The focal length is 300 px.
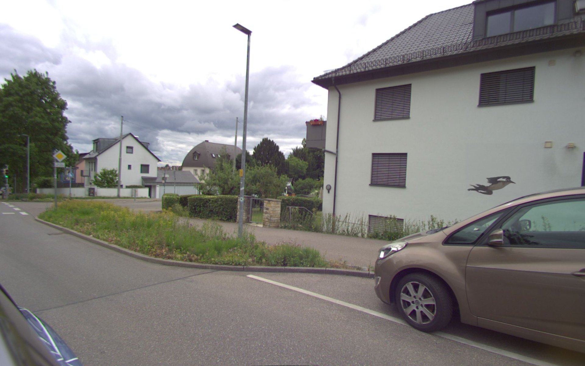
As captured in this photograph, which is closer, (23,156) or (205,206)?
(205,206)

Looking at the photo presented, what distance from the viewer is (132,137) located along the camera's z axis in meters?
43.7

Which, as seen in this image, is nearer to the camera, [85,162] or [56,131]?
[56,131]

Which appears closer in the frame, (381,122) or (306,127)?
(381,122)

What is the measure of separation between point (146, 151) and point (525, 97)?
1791 inches

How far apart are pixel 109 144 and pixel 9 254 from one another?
140ft

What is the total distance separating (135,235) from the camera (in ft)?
29.1

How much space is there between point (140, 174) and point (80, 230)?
37.7m

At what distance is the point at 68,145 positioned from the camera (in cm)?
3761

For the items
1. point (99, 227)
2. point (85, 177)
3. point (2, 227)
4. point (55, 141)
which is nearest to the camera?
point (99, 227)

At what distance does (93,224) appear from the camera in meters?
11.0

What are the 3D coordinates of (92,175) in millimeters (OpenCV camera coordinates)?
(-28654, -858, 44600)

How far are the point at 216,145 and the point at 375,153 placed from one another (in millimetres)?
56892

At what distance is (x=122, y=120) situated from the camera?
34.5 meters

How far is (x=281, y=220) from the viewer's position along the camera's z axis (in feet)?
40.4

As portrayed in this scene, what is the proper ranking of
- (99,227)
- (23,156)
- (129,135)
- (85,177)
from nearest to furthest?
1. (99,227)
2. (23,156)
3. (129,135)
4. (85,177)

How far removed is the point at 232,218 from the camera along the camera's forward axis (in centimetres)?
1425

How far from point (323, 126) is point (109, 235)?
10.4 metres

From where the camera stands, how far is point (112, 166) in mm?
42489

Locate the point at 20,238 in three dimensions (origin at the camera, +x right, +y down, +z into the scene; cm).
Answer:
(-864, 177, 982)

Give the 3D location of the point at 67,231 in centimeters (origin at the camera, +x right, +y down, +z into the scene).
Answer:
(-794, 172, 1092)

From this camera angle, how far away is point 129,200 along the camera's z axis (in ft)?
117

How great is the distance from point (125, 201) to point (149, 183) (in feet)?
36.8
